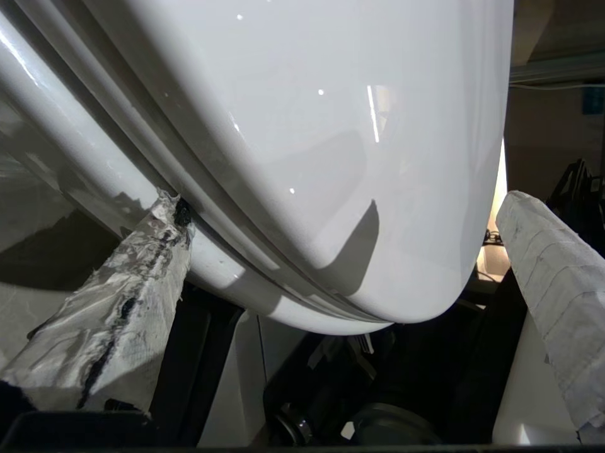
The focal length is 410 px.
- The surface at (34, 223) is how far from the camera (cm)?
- 48.6 cm
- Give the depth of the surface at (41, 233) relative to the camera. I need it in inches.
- 19.2 in
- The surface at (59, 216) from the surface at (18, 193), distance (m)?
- 0.050 m
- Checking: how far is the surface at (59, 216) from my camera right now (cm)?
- 50.7 cm
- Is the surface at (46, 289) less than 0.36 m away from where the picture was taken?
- No
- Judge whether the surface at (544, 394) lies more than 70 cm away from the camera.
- No
